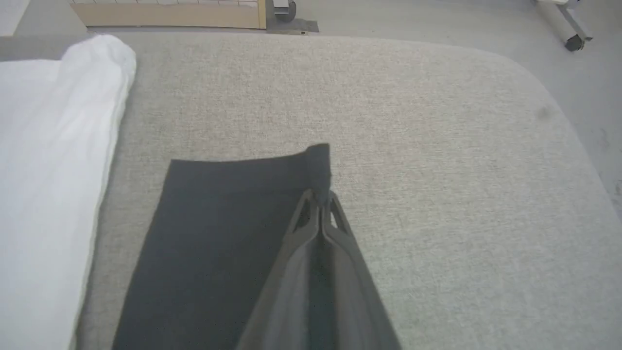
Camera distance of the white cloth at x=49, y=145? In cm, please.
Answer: 13.2 cm.
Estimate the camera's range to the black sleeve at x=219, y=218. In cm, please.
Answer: 13.9 cm.
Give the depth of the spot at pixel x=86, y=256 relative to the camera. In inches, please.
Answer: 4.5 in.
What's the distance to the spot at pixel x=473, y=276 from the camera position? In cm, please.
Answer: 14.5 cm.
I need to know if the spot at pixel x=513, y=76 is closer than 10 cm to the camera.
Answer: No.
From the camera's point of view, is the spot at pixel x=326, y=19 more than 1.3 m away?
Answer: No.
